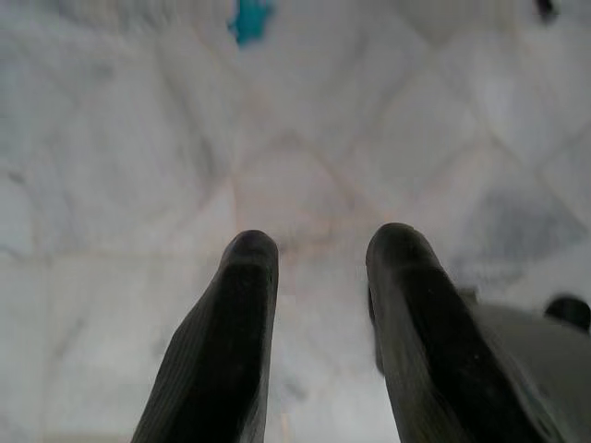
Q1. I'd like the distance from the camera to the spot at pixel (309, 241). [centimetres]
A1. 64.9 cm

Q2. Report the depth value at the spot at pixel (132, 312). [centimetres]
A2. 67.0 cm

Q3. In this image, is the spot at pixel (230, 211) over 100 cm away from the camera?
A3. nope

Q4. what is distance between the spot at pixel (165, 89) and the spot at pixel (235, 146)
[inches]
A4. 7.8 in

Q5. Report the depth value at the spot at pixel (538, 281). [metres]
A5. 0.624 m

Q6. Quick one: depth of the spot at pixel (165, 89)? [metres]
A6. 0.733 m

